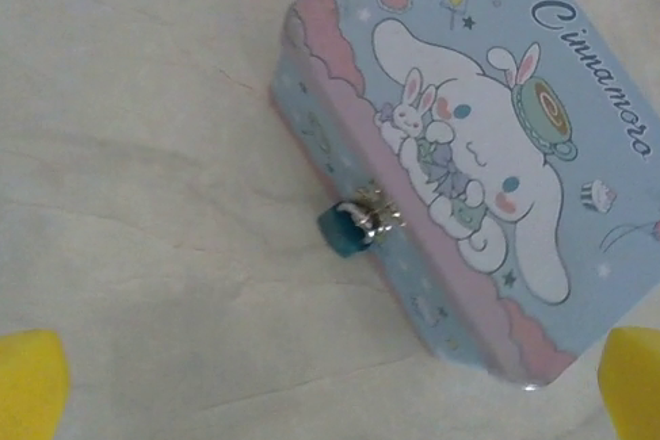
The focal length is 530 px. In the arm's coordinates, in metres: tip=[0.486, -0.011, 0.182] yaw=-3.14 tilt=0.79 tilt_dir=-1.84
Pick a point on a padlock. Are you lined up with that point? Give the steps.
Padlock: pixel (353, 221)
Where the gripper would land if it went straight down: (237, 335)
Error right in the picture ≈ 0.046 m
Error up in the picture ≈ 0.048 m
Picture right, in the arm's axes = (cos(yaw), sin(yaw)) = (cos(-3.14), sin(-3.14)) = (-1.000, -0.002)
Picture up, in the arm's axes = (-sin(yaw), cos(yaw)) = (0.002, -1.000)
Move = error right · picture right + error up · picture up = 0.046 · (-1.000, -0.002) + 0.048 · (0.002, -1.000) = (-0.046, -0.048) m
Target = tip + move = (0.486, -0.011) + (-0.046, -0.048) = (0.440, -0.059) m
Distance to move = √((-0.046)² + (-0.048)²) = 0.066 m
Lined up (within 0.02 m)? 0.066 ≥ 0.02, so no
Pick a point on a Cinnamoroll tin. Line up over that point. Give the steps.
Cinnamoroll tin: pixel (499, 155)
Where the gripper would land if it went straight down: (237, 335)
Error right in the picture ≈ 0.093 m
Error up in the picture ≈ 0.069 m
Picture right, in the arm's axes = (cos(yaw), sin(yaw)) = (cos(-3.14), sin(-3.14)) = (-1.000, -0.002)
Picture up, in the arm's axes = (-sin(yaw), cos(yaw)) = (0.002, -1.000)
Move = error right · picture right + error up · picture up = 0.093 · (-1.000, -0.002) + 0.069 · (0.002, -1.000) = (-0.093, -0.069) m
Target = tip + move = (0.486, -0.011) + (-0.093, -0.069) = (0.393, -0.080) m
Distance to move = √((-0.093)² + (-0.069)²) = 0.116 m
Lined up to begin with (within 0.02 m)? 0.116 ≥ 0.02, so no
